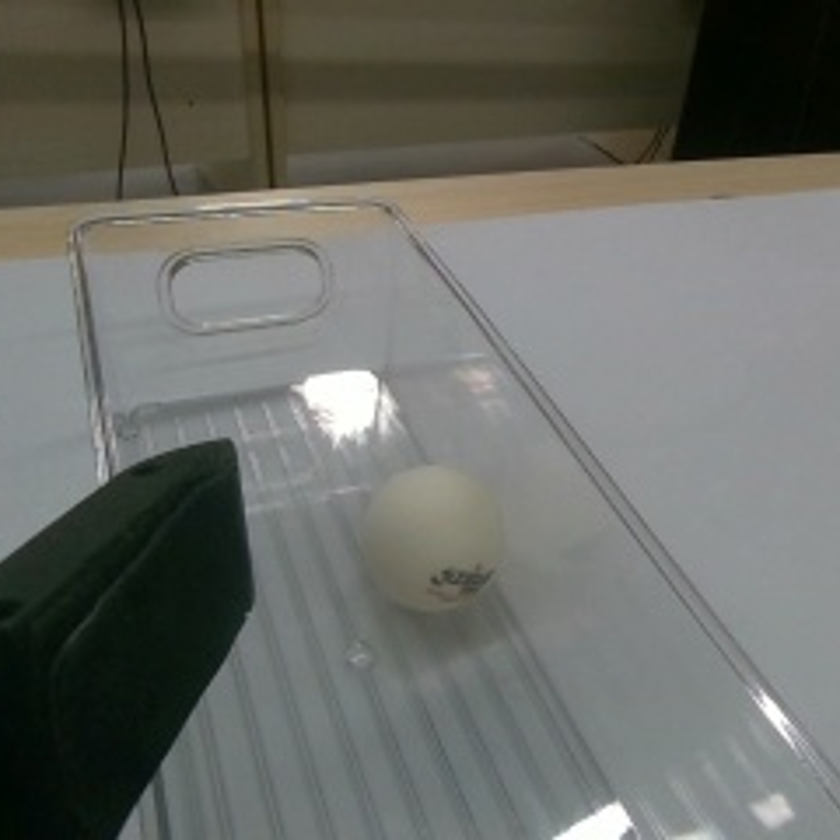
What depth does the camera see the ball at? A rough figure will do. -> 0.20 m
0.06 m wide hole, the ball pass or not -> Yes
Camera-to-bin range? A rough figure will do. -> 0.25 m
